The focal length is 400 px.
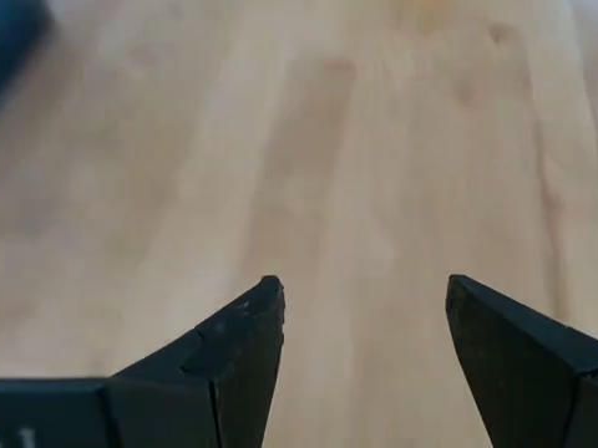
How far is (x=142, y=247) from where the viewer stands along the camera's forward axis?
233 millimetres

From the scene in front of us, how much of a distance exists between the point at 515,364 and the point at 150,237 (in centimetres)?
20.8

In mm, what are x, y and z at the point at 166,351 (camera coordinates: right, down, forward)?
(-21, 21, 66)

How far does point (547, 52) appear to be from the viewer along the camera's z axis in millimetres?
321

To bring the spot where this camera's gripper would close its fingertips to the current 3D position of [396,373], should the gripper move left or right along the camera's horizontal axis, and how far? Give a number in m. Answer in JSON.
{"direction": "right", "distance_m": 0.033}

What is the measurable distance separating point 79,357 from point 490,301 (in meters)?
0.199

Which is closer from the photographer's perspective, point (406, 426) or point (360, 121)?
point (406, 426)

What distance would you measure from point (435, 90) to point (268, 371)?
0.269 m

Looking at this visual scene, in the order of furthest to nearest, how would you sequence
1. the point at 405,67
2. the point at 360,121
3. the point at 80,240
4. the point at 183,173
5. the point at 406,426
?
the point at 405,67 > the point at 360,121 > the point at 183,173 > the point at 80,240 > the point at 406,426

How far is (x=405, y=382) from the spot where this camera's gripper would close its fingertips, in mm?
120

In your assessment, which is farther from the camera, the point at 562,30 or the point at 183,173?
the point at 562,30

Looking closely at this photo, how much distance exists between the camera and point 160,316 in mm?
215

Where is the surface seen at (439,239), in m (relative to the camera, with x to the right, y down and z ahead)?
(0.086, 0.010, 0.241)

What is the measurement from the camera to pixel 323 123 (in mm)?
278

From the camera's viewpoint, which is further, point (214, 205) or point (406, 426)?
point (214, 205)

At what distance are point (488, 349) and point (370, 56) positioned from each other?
0.277 metres

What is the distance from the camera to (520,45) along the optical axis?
323 millimetres

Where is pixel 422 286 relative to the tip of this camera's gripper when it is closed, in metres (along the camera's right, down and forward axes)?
(0.054, 0.016, 0.119)

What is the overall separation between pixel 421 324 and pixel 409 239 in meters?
0.051

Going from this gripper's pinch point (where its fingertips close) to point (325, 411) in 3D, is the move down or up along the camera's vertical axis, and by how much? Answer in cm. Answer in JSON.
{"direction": "down", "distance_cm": 7.2}

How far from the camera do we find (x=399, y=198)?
0.831ft

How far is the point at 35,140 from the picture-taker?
0.860 ft

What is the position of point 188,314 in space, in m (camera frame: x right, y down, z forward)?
(-0.058, 0.048, 0.217)

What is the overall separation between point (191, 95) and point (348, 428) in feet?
0.757

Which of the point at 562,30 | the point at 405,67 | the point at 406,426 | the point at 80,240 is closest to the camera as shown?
the point at 406,426

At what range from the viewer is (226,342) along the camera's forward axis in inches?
2.69

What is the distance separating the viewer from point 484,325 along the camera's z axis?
8.1cm
